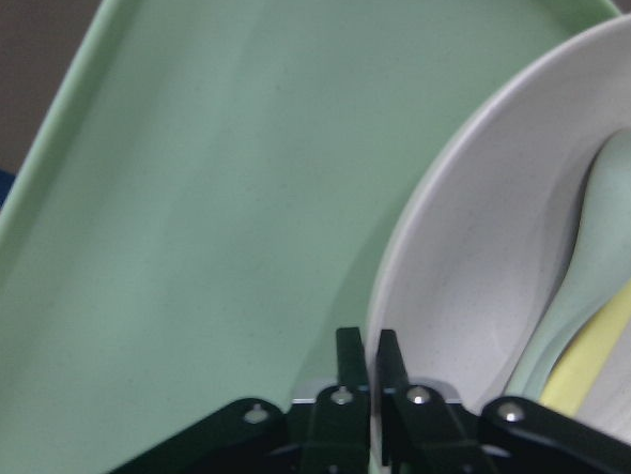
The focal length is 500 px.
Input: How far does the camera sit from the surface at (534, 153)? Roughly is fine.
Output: approx. 16 centimeters
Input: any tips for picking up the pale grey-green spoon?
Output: grip it gently by the handle
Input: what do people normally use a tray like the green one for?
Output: carrying food and dishes
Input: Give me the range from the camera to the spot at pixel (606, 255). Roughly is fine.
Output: approx. 17 centimeters
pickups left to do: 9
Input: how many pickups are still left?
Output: there are 9 pickups left.
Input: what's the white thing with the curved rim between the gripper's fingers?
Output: it's a white bowl.
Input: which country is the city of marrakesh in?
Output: morocco
